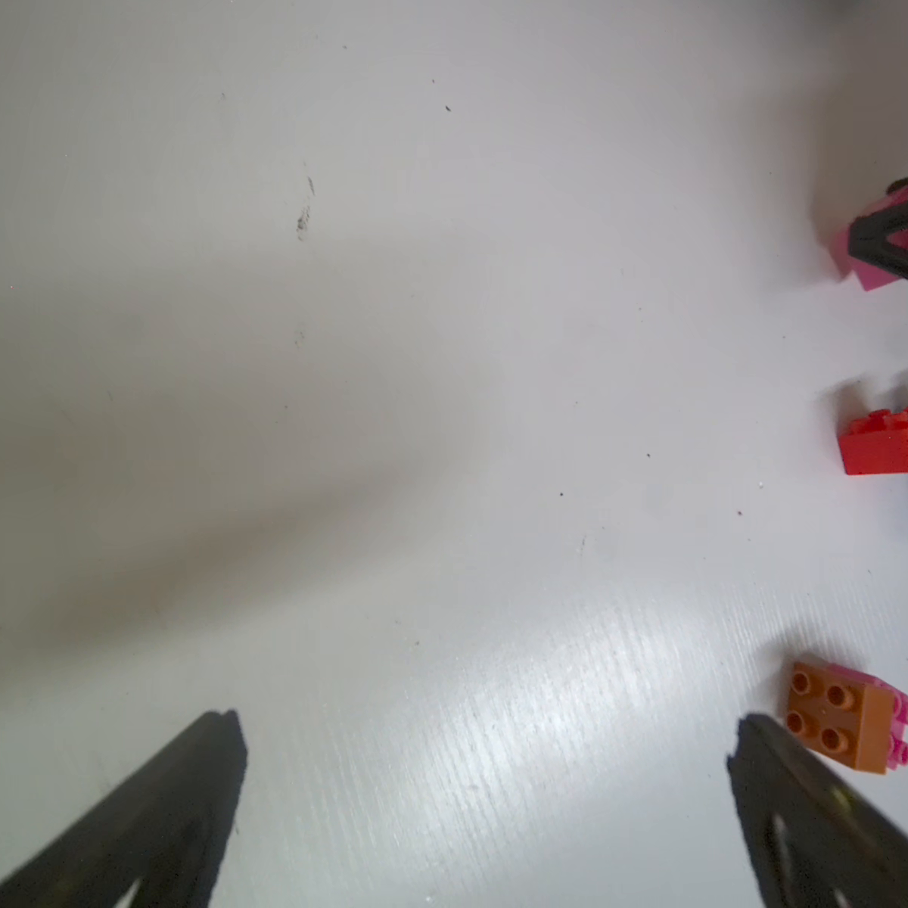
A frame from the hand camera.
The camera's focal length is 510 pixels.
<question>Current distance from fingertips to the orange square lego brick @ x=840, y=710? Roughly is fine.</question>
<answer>20 centimeters.</answer>
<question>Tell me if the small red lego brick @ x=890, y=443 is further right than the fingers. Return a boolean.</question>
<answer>True</answer>
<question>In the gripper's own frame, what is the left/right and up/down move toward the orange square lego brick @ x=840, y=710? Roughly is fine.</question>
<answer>Right by 15 centimeters / down by 10 centimeters.</answer>
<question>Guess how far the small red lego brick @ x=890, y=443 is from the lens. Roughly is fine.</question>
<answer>23 centimeters.</answer>
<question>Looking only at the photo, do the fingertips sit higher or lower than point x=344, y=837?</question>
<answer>Higher.</answer>
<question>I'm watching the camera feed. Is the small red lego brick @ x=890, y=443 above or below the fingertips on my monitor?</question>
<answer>Above.</answer>
